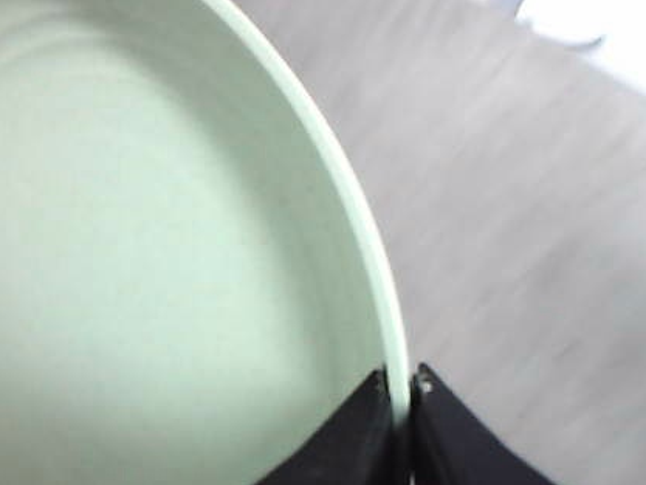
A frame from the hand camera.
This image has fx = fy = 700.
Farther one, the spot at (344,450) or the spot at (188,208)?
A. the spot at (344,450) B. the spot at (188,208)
B. the spot at (188,208)
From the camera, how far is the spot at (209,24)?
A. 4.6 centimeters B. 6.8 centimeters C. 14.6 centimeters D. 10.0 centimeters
C. 14.6 centimeters
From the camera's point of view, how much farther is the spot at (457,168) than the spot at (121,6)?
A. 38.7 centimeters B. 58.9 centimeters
A. 38.7 centimeters
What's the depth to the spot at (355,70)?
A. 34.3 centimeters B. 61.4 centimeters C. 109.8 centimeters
B. 61.4 centimeters
